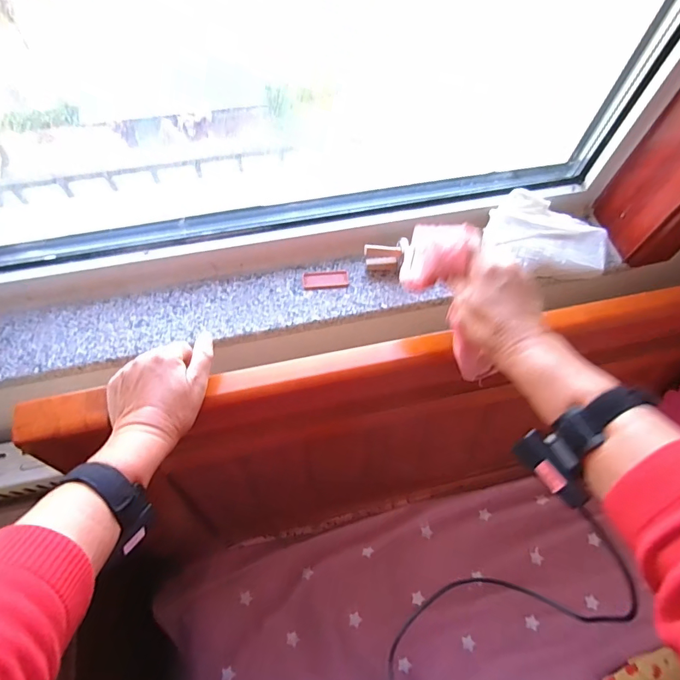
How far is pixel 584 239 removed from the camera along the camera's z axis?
564 millimetres

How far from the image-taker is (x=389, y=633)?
2.645 feet

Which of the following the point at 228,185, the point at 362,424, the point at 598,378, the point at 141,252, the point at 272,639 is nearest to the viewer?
the point at 598,378

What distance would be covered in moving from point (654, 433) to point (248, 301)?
1.430 ft

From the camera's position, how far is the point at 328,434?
0.612 metres

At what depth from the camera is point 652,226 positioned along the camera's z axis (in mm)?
535

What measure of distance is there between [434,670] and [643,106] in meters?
0.922

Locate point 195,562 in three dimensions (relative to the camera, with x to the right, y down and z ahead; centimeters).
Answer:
(-27.6, 42.5, 83.3)

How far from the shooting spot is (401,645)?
795 millimetres

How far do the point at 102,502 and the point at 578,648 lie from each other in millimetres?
869

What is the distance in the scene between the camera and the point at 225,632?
798mm

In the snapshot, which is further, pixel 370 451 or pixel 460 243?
pixel 370 451

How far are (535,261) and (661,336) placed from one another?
23.4 centimetres

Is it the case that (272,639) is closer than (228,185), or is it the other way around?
(272,639)

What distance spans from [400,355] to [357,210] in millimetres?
211

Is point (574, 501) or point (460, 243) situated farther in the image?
point (460, 243)

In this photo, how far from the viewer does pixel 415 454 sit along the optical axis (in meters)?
0.703

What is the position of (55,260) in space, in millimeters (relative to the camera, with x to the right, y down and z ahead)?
(-341, -96, 526)

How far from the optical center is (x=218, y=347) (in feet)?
1.759

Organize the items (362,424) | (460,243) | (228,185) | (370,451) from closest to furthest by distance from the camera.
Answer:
(460,243), (362,424), (370,451), (228,185)

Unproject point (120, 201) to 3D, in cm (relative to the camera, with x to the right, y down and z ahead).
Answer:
(-63.9, -40.4, 127.1)

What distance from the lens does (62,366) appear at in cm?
50.8

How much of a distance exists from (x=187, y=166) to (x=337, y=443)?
0.982 metres
